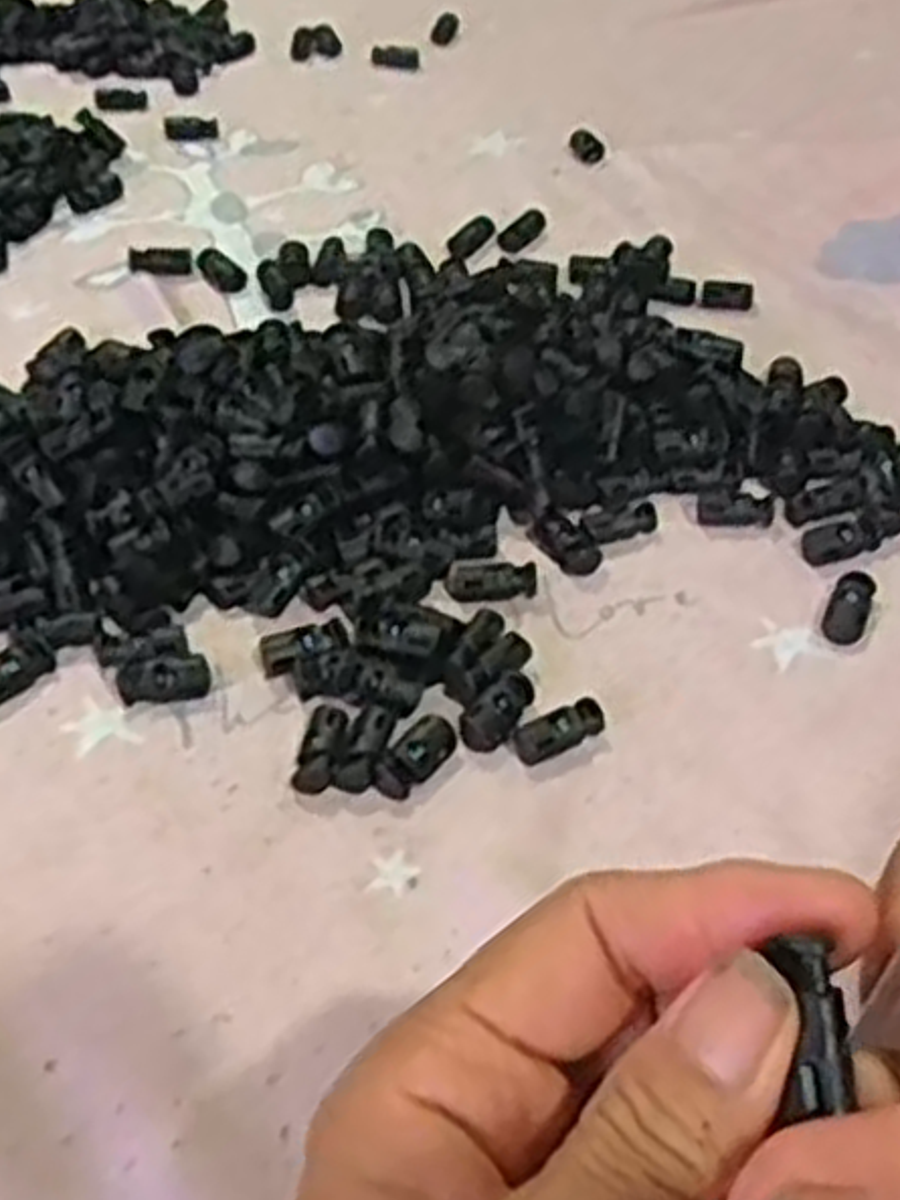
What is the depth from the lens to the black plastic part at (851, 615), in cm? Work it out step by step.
Edges: (859, 571), (837, 648)
Actual size across the view: about 2.7 cm
Apparent size = sqrt((859 - 837)^2 + (648 - 571)^2) = 80 px
Focal length: about 1390 px
Distance from the camera = focal length * actual size / apparent size = 1390 * 2.7 / 80 = 46.9 cm
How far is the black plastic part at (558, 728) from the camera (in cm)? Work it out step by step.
Edges: (513, 751), (604, 713)
Actual size across the view: about 3.0 cm
Apparent size = sqrt((604 - 513)^2 + (751 - 713)^2) = 99 px
Distance from the camera = focal length * actual size / apparent size = 1390 * 3.0 / 99 = 42.1 cm
